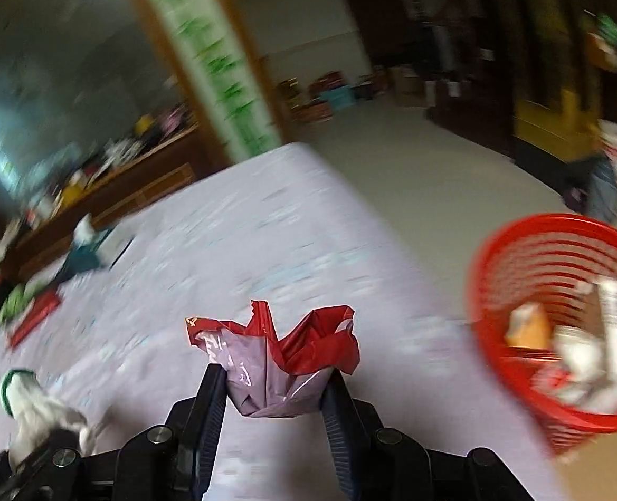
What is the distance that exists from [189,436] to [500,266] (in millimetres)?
272

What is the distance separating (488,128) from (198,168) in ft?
6.999

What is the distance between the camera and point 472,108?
2.370 meters

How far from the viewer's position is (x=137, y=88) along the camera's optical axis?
10.174 feet

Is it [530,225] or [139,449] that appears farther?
[530,225]

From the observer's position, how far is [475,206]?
5.253ft

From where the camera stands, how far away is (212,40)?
3.274 feet

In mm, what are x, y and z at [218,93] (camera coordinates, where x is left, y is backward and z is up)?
(326, -1119, 620)

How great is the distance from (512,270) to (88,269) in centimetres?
70.6

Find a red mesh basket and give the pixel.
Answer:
[578, 316]

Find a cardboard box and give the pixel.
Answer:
[614,473]

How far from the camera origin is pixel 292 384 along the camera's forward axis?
0.101 meters

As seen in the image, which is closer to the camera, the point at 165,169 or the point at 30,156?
the point at 165,169

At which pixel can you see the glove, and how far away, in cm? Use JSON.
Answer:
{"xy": [38, 415], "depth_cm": 12.8}

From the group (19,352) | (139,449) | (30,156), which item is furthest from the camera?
(30,156)

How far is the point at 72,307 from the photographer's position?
474mm

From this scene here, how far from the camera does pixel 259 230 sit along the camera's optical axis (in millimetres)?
452

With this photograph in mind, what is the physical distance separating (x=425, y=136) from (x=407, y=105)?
1.076 m

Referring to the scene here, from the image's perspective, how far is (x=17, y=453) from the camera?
0.111 m

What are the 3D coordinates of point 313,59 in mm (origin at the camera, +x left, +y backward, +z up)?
(-148, -4000, 2699)
